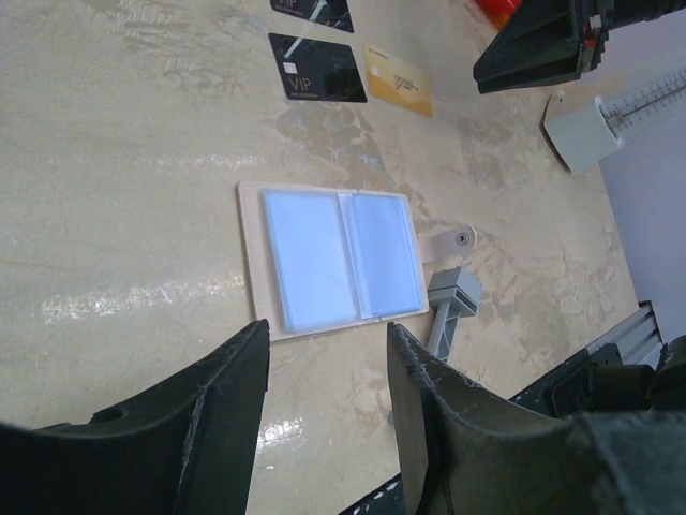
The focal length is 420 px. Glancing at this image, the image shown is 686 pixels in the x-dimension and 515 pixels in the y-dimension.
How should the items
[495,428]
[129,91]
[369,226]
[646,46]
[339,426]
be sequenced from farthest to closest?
1. [646,46]
2. [369,226]
3. [339,426]
4. [129,91]
5. [495,428]

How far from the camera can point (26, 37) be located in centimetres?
21.1

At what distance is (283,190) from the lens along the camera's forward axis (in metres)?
0.289

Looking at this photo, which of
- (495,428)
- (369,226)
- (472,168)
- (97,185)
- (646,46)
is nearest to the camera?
(495,428)

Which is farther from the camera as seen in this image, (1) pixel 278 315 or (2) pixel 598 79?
(2) pixel 598 79

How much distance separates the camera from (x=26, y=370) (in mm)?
185

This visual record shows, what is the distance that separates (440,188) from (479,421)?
0.356 metres

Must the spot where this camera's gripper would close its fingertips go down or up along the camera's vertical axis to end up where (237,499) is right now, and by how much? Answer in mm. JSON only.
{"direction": "down", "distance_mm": 35}

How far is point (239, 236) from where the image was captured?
0.263 metres

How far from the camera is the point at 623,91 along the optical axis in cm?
52.2

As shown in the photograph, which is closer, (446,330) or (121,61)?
(121,61)

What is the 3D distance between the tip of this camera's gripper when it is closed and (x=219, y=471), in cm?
6.7

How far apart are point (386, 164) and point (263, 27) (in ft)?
0.467

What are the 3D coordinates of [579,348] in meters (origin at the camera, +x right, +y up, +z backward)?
(0.286, -0.109, -0.517)

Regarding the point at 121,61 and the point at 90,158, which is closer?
the point at 90,158

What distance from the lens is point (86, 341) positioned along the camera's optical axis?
201 millimetres

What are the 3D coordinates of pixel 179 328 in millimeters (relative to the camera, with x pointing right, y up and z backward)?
(-94, -37, -229)

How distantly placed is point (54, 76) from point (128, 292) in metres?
0.119

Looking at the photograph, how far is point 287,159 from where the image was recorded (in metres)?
0.298

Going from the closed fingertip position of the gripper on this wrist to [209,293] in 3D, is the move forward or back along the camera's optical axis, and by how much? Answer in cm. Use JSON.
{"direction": "forward", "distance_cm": 9.5}

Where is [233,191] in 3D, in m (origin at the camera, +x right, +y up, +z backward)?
(-0.074, 0.044, -0.266)

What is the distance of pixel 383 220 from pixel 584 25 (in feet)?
0.683

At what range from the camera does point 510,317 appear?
435 mm

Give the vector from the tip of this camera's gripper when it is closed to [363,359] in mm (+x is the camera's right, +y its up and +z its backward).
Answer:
(18, -48, -156)

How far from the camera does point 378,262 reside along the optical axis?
323 mm

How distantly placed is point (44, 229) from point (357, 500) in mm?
246

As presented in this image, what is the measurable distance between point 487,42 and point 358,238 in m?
0.376
